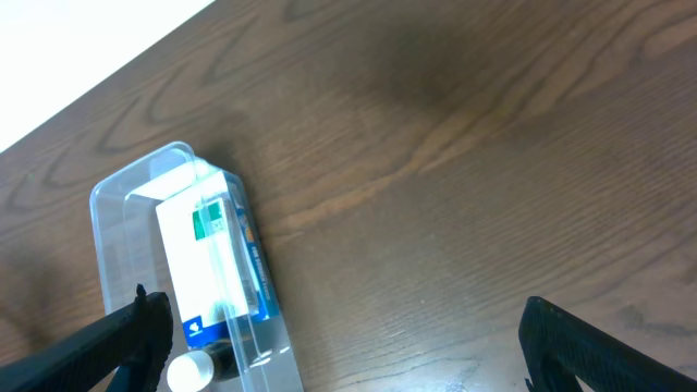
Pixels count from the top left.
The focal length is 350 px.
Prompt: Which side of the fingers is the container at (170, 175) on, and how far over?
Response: 7.4 in to the left, more or less.

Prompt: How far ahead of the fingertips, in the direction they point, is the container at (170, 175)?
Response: Estimated 10.9 in.

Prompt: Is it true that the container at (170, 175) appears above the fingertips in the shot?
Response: Yes.

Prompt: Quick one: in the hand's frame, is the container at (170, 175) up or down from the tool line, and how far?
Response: It's 2.6 in down in the gripper's frame.

